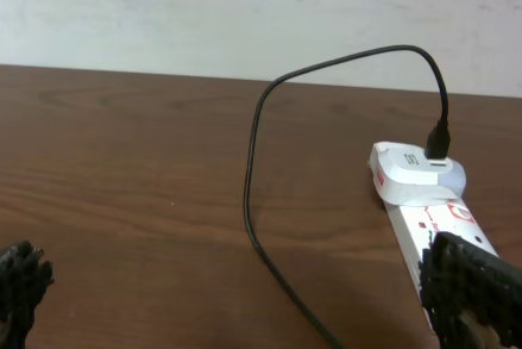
> In this image, is the white adapter located at (420, 184) less than 8 in from the tips of the fingers?
1: Yes 2: No
2: No
